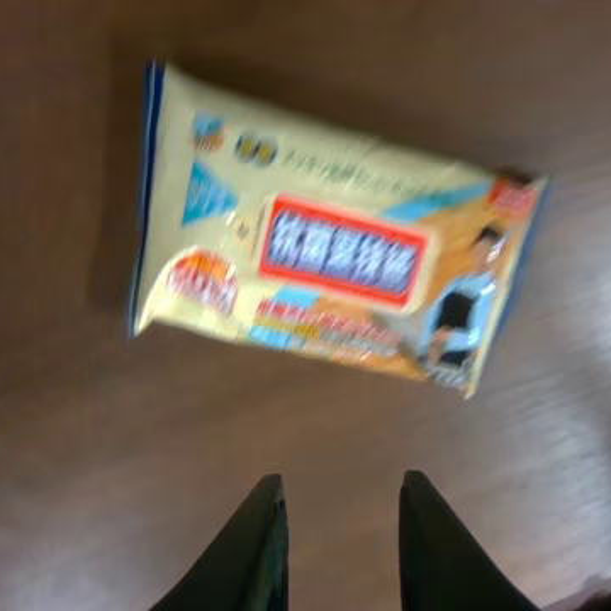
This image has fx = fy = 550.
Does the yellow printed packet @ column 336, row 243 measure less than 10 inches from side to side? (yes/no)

yes

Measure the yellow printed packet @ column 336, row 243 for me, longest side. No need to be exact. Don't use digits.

eight inches

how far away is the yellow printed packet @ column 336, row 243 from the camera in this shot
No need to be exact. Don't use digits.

twelve inches

